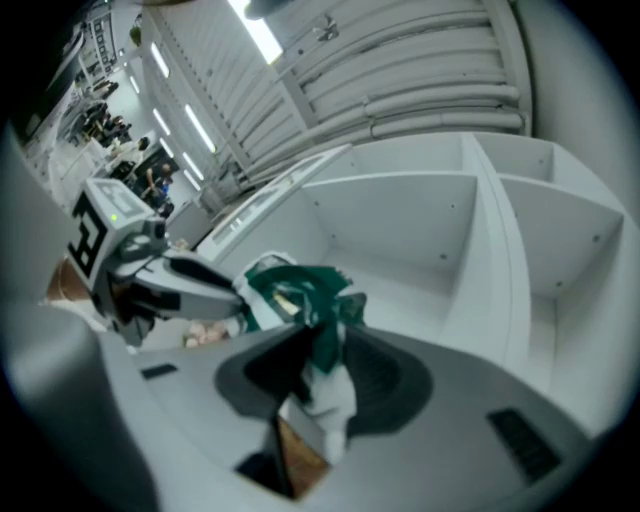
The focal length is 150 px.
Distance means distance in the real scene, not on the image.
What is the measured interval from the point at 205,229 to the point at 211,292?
8.460 feet

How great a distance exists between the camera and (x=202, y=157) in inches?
130.77

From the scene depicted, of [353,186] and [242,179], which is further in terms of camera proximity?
[242,179]

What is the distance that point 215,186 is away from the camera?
362.1cm

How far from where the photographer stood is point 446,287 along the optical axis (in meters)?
0.282

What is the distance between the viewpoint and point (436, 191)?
0.645ft

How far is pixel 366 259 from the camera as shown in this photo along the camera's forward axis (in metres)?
0.436

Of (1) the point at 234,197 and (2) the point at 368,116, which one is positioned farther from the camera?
(1) the point at 234,197

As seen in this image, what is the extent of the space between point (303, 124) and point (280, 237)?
5.126 ft

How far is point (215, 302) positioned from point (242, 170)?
3591 mm

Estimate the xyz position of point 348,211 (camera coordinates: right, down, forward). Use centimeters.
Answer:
(6.1, -10.1, 35.6)

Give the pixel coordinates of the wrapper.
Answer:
(300, 290)

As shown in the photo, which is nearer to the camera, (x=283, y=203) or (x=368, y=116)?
(x=283, y=203)

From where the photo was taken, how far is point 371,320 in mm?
321

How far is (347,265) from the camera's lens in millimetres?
452

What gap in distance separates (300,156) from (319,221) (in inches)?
52.99

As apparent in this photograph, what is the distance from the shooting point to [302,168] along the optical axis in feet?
1.899

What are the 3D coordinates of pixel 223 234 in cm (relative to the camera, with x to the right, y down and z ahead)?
(-31.2, -5.9, 42.2)
